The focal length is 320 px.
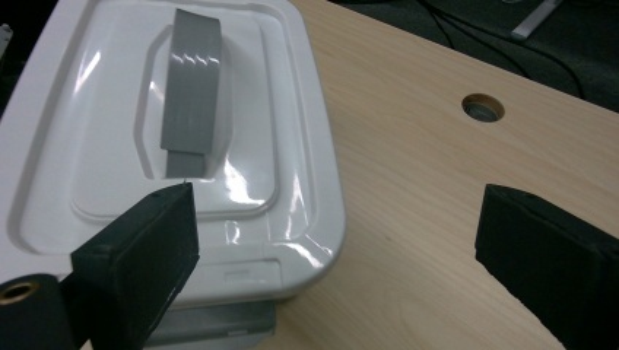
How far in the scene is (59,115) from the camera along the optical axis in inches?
7.17

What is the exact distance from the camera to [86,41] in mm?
209

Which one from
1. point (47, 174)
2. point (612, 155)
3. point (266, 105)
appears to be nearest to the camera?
point (47, 174)

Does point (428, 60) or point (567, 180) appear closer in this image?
point (567, 180)

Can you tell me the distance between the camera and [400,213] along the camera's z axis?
0.31 m

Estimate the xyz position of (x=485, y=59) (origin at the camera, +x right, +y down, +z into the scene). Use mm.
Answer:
(770, -506, 1377)

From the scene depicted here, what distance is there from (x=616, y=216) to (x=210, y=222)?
0.37m

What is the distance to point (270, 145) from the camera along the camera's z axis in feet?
0.65

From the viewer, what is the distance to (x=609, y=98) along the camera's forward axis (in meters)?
1.22

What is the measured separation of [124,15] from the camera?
0.22 m

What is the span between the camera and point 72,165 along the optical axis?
173 mm

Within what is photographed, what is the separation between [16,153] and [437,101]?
0.39 metres

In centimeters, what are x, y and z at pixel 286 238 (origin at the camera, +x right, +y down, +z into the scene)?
(-1.2, 3.5, 17.4)

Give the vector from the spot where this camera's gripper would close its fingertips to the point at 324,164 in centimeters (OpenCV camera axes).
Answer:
(0.1, -1.3, 7.7)

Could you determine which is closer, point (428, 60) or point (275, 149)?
point (275, 149)

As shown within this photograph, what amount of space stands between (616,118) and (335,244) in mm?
408

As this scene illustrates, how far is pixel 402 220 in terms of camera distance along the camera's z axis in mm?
304

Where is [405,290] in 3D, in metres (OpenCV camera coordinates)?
(0.082, 0.099, 0.268)

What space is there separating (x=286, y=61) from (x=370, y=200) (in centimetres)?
15.7

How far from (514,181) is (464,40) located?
54.98 inches

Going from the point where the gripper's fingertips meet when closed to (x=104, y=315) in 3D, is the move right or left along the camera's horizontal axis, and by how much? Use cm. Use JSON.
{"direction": "left", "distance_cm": 4.7}

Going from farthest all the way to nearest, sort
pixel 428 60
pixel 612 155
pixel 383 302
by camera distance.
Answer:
1. pixel 428 60
2. pixel 612 155
3. pixel 383 302

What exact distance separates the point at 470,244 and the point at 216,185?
0.765 ft

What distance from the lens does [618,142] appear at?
1.137 feet

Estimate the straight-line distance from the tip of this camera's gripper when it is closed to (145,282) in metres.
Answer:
0.07

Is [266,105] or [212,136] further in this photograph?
[266,105]

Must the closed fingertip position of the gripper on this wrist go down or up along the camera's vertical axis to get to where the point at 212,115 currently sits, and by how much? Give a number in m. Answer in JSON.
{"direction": "up", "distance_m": 0.040}
